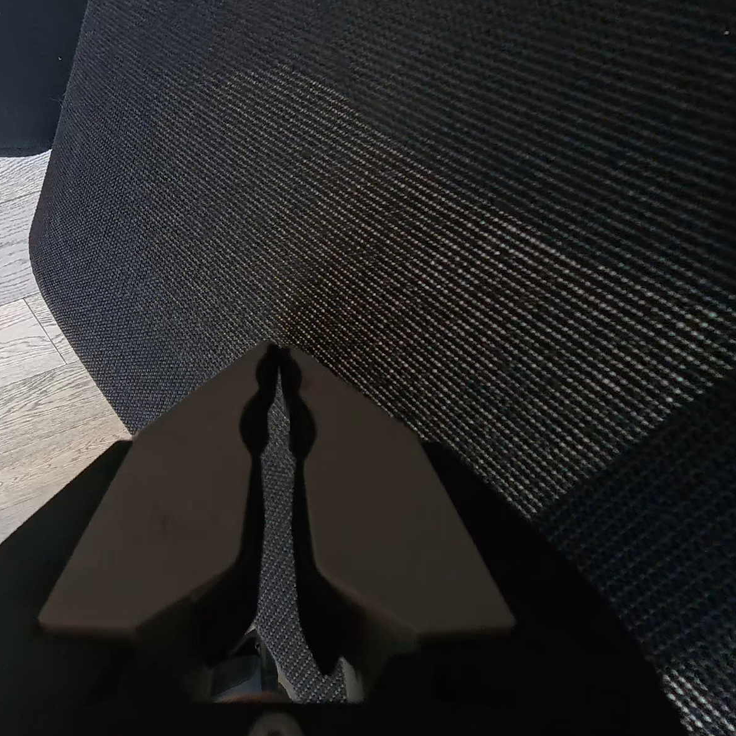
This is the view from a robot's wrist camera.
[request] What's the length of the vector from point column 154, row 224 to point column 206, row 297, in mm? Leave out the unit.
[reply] 44
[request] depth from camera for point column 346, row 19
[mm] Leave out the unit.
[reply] 144
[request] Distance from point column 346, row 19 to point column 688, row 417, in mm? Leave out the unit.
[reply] 129
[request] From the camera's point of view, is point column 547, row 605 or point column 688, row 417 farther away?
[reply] point column 688, row 417
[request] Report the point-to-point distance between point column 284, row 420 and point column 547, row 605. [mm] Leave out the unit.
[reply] 90
